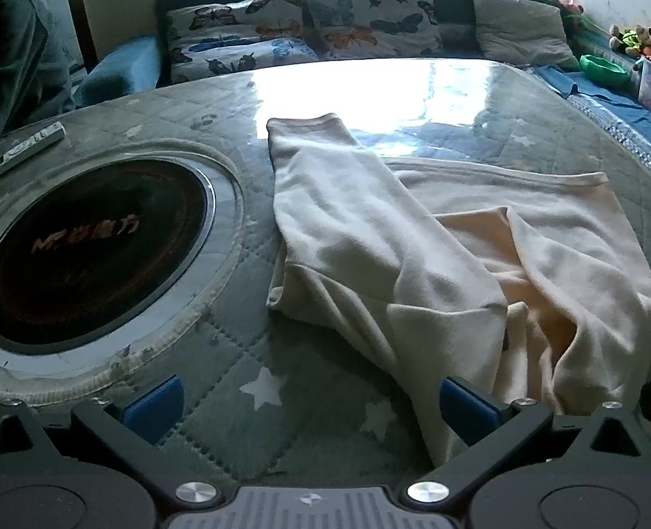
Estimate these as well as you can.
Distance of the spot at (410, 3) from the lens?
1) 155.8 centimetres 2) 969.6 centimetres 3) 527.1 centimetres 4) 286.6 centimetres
1
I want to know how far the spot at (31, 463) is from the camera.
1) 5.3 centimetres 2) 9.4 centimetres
1
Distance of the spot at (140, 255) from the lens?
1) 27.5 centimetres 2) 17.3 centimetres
1
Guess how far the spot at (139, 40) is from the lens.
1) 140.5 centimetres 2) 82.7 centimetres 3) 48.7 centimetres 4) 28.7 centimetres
1
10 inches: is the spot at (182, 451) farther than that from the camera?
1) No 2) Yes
1
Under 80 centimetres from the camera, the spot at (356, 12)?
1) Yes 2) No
2
